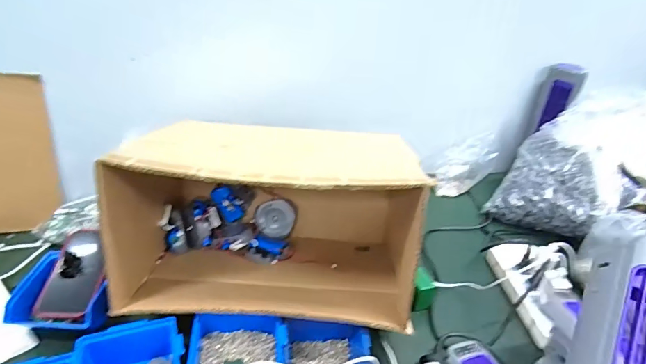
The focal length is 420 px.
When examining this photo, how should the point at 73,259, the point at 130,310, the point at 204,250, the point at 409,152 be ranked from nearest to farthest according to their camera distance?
1. the point at 130,310
2. the point at 409,152
3. the point at 204,250
4. the point at 73,259

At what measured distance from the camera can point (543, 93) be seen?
3.660ft

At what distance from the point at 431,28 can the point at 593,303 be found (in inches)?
49.88

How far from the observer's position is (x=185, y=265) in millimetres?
708

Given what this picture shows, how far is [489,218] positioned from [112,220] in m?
0.784

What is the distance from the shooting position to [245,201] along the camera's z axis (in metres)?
0.823

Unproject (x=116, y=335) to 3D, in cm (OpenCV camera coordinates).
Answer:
(-27.5, 20.4, 55.0)

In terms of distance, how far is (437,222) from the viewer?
1011 millimetres

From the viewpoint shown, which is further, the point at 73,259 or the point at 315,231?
the point at 73,259

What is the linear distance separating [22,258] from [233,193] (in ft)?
1.257

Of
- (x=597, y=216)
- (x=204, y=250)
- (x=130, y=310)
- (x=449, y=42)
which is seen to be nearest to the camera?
(x=130, y=310)

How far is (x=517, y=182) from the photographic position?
95.2 centimetres

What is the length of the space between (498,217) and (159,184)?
732 millimetres

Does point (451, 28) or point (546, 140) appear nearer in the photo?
point (546, 140)

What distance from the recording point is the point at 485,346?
2.005 feet

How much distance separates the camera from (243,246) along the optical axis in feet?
2.483

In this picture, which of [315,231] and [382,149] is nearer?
[382,149]

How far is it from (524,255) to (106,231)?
698 mm

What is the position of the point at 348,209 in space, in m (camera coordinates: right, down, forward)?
(0.051, 0.056, 0.831)

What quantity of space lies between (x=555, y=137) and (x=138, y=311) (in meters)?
0.947

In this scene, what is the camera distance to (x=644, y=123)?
869 mm

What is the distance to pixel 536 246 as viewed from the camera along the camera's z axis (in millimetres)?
776

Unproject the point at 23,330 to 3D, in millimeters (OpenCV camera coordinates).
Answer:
(-439, 217, 606)
